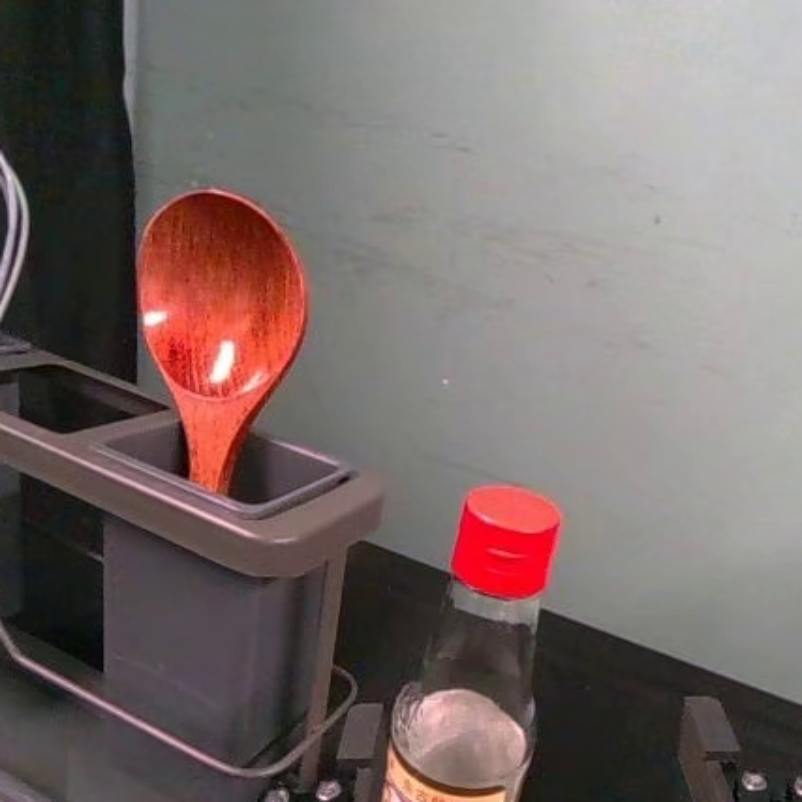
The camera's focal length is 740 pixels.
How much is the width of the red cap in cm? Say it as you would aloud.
three centimetres
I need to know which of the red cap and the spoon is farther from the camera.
the spoon
